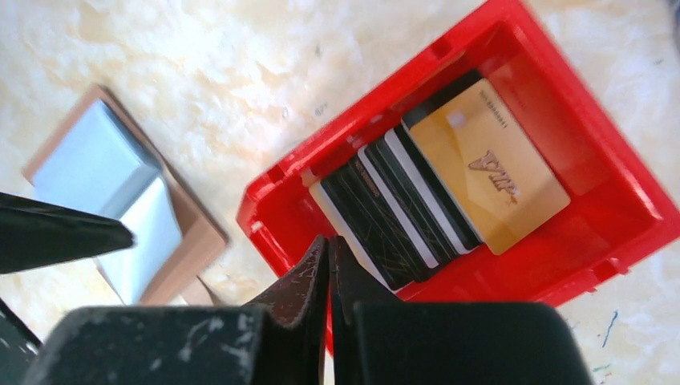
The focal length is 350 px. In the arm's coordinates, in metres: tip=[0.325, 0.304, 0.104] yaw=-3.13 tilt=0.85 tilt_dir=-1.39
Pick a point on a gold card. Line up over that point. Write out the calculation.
Gold card: pixel (480, 152)
Going straight down, the gripper lands at: (353, 223)
Error right in the picture: about 0.072 m
Error up in the picture: about 0.042 m
Picture right, in the arm's axes = (cos(yaw), sin(yaw)) = (cos(-3.13), sin(-3.13)) = (-1.000, -0.012)
Picture up, in the arm's axes = (-sin(yaw), cos(yaw)) = (0.012, -1.000)
Move = error right * picture right + error up * picture up = 0.072 * (-1.000, -0.012) + 0.042 * (0.012, -1.000) = (-0.071, -0.043) m
New position = tip + move = (0.325, 0.304) + (-0.071, -0.043) = (0.254, 0.261) m
Distance to move = sqrt((-0.071)^2 + (-0.043)^2) = 0.083 m
Lined up before moving (within 0.02 m)? 0.083 >= 0.02, so no
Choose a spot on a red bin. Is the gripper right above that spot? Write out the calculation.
Red bin: pixel (617, 222)
Going straight down, the gripper lands at: (353, 223)
Error right in the picture: about 0.121 m
Error up in the picture: about 0.010 m
Picture right, in the arm's axes = (cos(yaw), sin(yaw)) = (cos(-3.13), sin(-3.13)) = (-1.000, -0.012)
Picture up, in the arm's axes = (-sin(yaw), cos(yaw)) = (0.012, -1.000)
Move = error right * picture right + error up * picture up = 0.121 * (-1.000, -0.012) + 0.010 * (0.012, -1.000) = (-0.121, -0.011) m
New position = tip + move = (0.325, 0.304) + (-0.121, -0.011) = (0.204, 0.293) m
Distance to move = sqrt((-0.121)^2 + (-0.011)^2) = 0.121 m
Lined up (within 0.02 m)? 0.121 >= 0.02, so no
